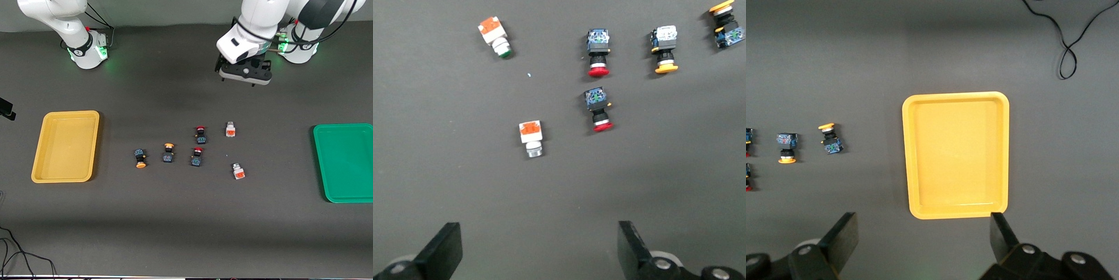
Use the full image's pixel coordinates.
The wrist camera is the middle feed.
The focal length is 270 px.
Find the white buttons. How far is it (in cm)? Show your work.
Location: (494, 34)
Opposite edges: (486, 43), (505, 33)
Size in the image = sqrt((505 - 486)^2 + (43 - 33)^2) = 21 px
Actual size ≈ 3.7 cm
Depth = focal length * actual size / size in the image = 270 * 3.7 / 21 = 47.6 cm
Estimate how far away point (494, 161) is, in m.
0.514
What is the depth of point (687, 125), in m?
0.523
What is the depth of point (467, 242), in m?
0.535
